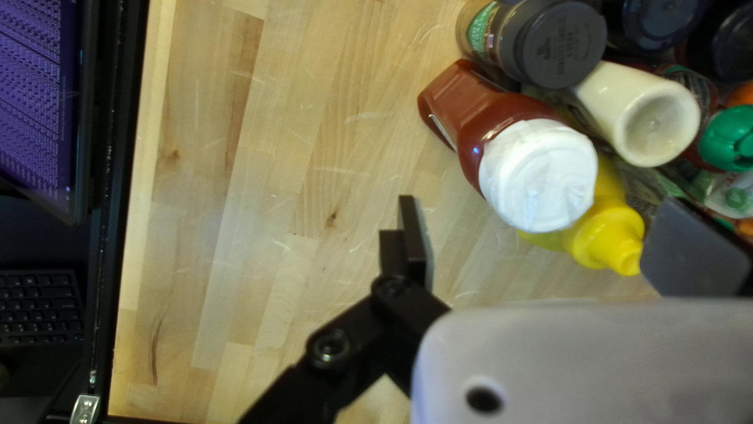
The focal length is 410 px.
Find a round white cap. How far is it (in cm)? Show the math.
Pixel: (537, 170)
Edge pixels: (479, 168), (594, 183)
Size in pixels = √((594 - 479)² + (183 - 168)²) = 116 px
Real size ≈ 5.3 cm
Distance = focal length × real size / size in pixels = 410 × 5.3 / 116 = 18.7 cm
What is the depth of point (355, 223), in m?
0.364
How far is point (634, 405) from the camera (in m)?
0.065
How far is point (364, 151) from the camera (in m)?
0.332
